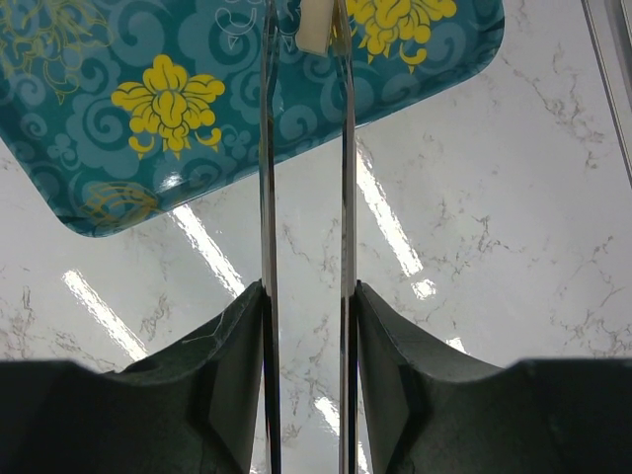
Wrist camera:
(1) Work out how far the cream-white chocolate at pixel (314,24) is from the camera's viewpoint. Answer in centimetres.
Solution: 18 centimetres
(2) Relative to the camera, is the spot at (257,126) nearer than the spot at (326,397)?
Solution: yes
(3) Determine whether the spot at (214,183) is located at a distance greater than 30 centimetres from the camera.
Solution: no
(4) Please verify whether the lens is less than 10 centimetres from the spot at (469,177).
Solution: no
